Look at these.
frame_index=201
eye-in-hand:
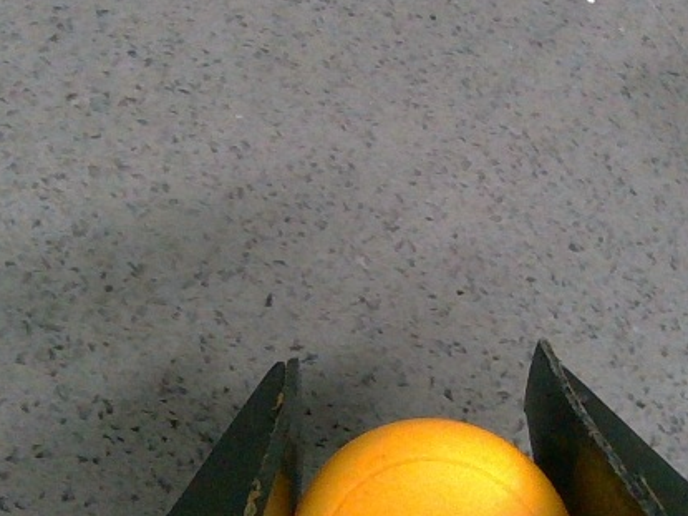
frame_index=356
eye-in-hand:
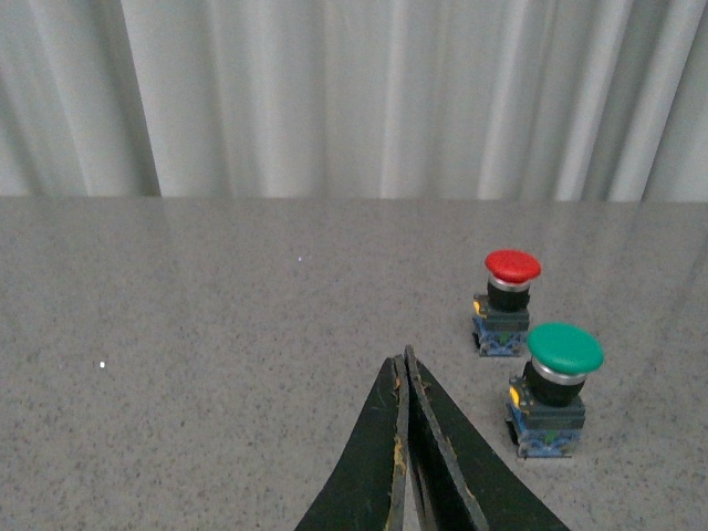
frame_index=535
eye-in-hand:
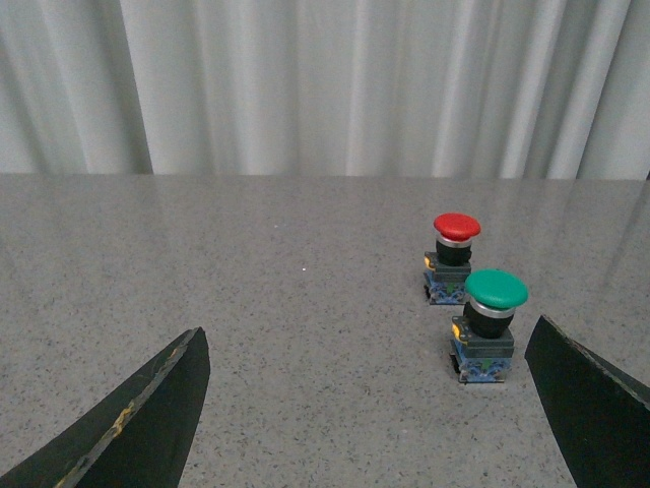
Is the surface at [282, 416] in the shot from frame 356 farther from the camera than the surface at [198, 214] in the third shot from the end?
Yes.
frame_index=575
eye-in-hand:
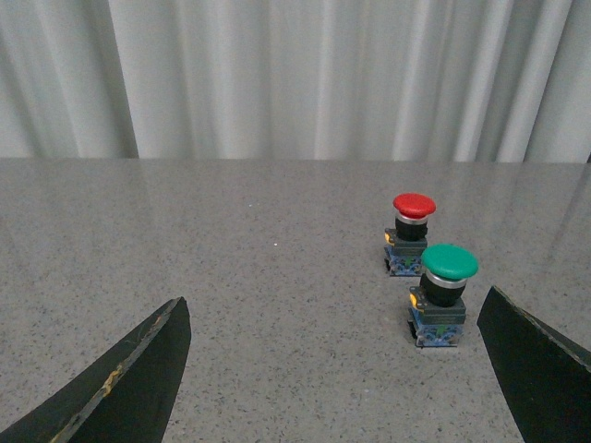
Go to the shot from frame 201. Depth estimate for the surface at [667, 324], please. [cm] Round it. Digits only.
20
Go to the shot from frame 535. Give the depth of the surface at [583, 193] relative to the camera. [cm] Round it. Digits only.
62
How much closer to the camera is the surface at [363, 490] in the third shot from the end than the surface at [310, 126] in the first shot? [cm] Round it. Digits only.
14
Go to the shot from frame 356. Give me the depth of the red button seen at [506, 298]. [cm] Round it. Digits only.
32
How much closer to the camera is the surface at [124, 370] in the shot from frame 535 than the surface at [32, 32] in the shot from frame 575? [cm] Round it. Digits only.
29
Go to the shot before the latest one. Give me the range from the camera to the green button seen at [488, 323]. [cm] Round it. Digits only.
26
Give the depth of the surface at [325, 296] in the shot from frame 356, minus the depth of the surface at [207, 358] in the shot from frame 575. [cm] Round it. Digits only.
14
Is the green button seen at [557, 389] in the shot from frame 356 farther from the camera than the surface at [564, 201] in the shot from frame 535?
No.
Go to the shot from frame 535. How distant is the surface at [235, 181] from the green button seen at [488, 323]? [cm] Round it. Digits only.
50
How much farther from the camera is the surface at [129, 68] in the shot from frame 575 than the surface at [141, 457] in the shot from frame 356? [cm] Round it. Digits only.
33
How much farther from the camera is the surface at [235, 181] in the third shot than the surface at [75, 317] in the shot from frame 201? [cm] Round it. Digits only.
51
